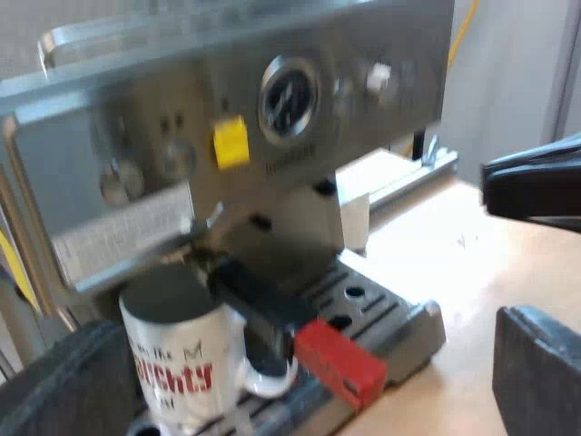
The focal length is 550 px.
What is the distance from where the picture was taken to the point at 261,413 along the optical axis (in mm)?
412

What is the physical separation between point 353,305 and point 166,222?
10.66 inches

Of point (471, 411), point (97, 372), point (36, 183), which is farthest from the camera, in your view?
point (471, 411)

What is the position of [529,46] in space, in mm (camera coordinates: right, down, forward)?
(451, -360, 1080)

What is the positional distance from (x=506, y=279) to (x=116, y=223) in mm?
488

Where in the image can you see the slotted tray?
(399, 327)

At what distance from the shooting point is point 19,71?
0.214 metres

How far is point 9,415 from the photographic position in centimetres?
8.1

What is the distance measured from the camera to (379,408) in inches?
18.87

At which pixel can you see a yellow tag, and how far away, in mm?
[231, 143], 277 mm

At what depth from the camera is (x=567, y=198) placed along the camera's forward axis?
243 millimetres

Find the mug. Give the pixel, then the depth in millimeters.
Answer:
(176, 363), 366 millimeters

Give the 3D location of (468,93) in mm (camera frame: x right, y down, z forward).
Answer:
(387, -314, 1254)

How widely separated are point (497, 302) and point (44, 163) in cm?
49.2

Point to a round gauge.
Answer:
[289, 98]

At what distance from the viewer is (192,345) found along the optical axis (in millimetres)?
360

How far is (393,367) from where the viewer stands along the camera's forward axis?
0.475m

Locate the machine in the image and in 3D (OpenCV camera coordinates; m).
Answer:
(136,163), at (-0.072, -0.030, 0.246)

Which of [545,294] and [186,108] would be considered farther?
[545,294]

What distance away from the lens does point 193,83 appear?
0.252 metres

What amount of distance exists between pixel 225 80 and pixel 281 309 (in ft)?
0.388
